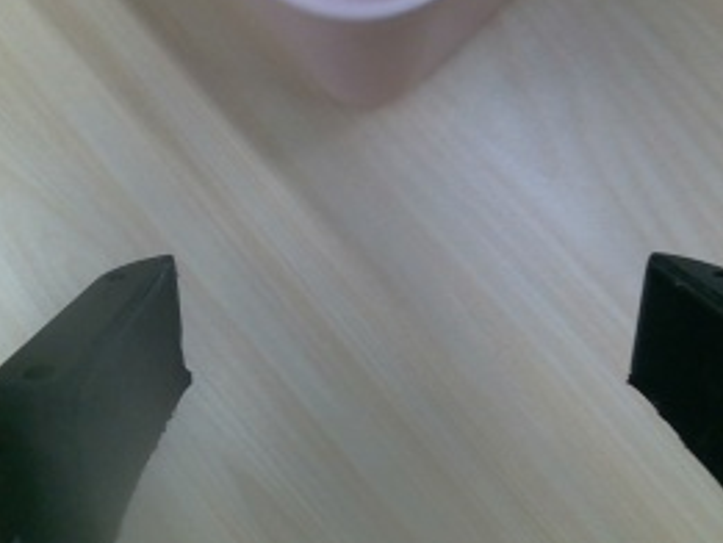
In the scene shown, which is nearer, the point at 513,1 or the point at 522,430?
the point at 513,1

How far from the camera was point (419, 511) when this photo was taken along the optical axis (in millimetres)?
246

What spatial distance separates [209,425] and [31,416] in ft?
0.617

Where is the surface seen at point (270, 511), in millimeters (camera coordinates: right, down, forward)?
(-37, 98, 248)

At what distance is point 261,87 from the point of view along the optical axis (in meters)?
0.227

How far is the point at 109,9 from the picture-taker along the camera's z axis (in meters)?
0.225

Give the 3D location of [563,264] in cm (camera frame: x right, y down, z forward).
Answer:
(7.8, -0.3, 23.2)

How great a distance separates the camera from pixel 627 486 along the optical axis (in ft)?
0.794

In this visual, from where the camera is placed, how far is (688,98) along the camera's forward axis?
0.224 m

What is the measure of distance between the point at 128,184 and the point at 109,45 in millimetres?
53

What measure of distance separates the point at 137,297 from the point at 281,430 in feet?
0.563

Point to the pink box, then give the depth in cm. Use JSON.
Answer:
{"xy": [378, 31], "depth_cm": 22.2}

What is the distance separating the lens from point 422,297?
236 mm

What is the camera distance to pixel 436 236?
0.763ft

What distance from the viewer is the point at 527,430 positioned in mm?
241

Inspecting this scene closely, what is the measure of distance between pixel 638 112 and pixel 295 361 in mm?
162
